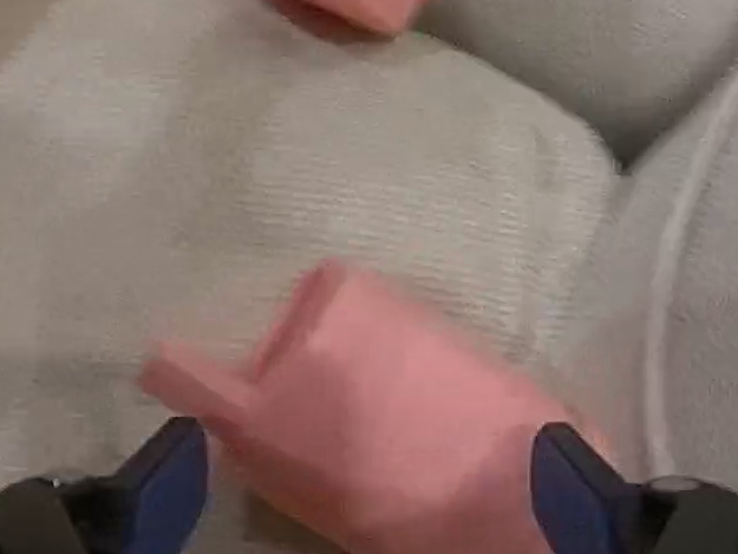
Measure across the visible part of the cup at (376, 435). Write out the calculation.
True span ≈ 5.8 cm
Edge pixels: (315, 533), (448, 324)
Span in the image = √((448 − 315)² + (533 − 324)²) = 248 px
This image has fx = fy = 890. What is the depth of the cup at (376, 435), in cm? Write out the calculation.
Depth = focal length × true span ÷ span in the image = 890 × 5.8 ÷ 248 = 20.8 cm
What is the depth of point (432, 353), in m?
0.200
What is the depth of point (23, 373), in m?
0.225
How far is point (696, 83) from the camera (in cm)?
30.6
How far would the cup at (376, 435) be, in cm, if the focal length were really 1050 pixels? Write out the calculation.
Depth = focal length × true span ÷ span in the image = 1050 × 5.8 ÷ 248 = 24.6 cm
